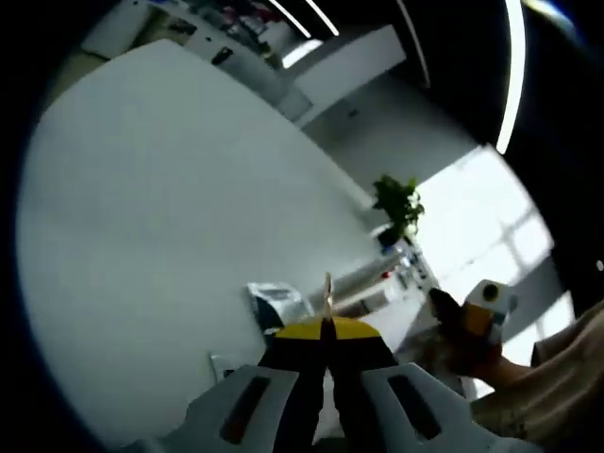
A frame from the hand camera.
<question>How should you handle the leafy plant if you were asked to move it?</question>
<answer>Hold it by its base and keep it upright so the leaves aren't crushed.</answer>
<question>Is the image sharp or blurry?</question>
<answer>Blurry</answer>
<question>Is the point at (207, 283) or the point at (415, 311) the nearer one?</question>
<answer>point at (207, 283)</answer>
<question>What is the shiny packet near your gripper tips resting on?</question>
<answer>The shiny packet is on the large white surface.</answer>
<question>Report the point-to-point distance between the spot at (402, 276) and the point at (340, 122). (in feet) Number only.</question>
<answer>9.2</answer>
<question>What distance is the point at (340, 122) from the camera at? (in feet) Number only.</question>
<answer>9.7</answer>
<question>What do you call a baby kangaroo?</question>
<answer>A joey</answer>
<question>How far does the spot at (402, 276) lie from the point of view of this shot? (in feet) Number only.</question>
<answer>3.5</answer>
